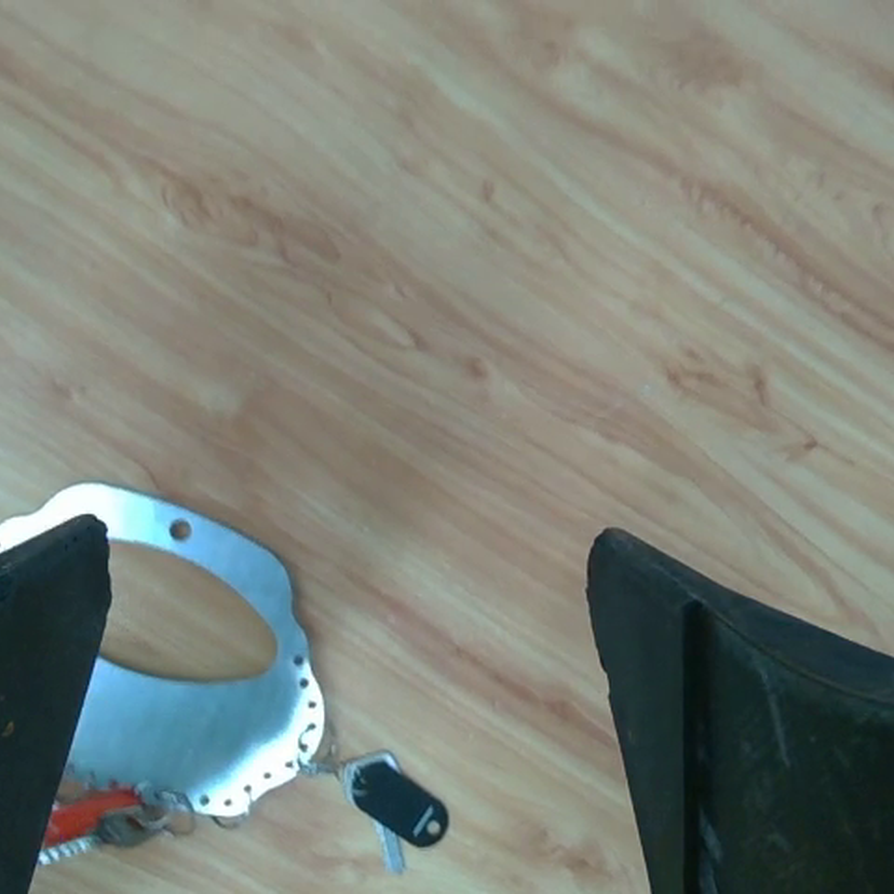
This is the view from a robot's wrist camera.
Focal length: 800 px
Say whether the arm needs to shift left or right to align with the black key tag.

Right

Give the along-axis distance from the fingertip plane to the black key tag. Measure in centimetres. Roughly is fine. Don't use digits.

Two centimetres

